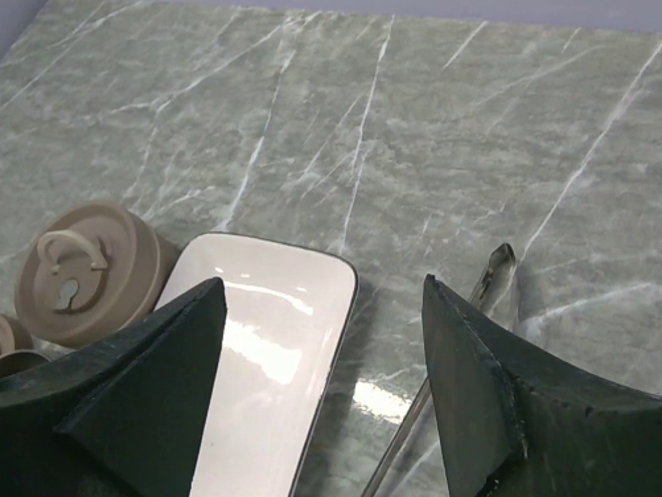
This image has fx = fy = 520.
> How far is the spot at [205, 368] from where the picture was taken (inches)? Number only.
5.1
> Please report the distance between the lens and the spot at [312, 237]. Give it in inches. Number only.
16.8
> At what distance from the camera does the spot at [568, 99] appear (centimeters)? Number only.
40.7
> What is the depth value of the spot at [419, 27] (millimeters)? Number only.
491
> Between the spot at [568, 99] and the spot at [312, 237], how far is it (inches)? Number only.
9.2
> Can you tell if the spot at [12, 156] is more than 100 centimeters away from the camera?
No.
